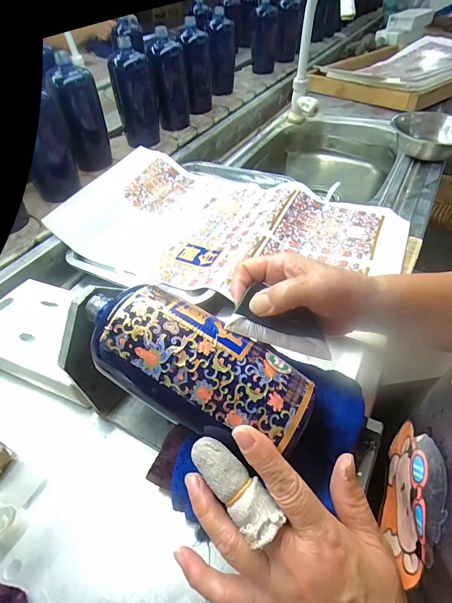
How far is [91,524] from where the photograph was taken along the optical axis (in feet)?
0.905

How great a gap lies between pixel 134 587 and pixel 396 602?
6.99 inches

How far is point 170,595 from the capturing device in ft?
0.791

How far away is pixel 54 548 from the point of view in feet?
0.871

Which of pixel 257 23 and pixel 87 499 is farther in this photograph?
pixel 257 23

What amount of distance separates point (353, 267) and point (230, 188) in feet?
0.940

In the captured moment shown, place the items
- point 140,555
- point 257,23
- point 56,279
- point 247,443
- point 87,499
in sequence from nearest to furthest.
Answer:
point 247,443
point 140,555
point 87,499
point 56,279
point 257,23

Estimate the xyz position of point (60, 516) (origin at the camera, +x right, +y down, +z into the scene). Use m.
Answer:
(-0.141, 0.183, 0.284)

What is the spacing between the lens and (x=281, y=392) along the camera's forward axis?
22.3 cm

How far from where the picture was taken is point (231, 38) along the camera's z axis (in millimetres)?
927

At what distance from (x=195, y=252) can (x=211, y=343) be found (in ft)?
0.938

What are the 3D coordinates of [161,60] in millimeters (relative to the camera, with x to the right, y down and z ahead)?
(-143, -535, 741)

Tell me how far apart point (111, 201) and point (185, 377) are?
463 millimetres

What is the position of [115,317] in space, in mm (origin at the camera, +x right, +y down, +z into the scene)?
(-79, 12, 238)

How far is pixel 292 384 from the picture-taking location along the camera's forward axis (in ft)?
0.755

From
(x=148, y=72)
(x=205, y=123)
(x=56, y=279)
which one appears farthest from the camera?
(x=205, y=123)

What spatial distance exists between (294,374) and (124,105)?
2.380ft

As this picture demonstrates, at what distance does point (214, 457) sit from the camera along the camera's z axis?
8.33 inches

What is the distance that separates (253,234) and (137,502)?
0.359 meters

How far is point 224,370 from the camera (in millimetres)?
224

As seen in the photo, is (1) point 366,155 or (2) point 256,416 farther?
(1) point 366,155

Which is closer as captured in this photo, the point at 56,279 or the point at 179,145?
the point at 56,279

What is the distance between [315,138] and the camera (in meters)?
0.933
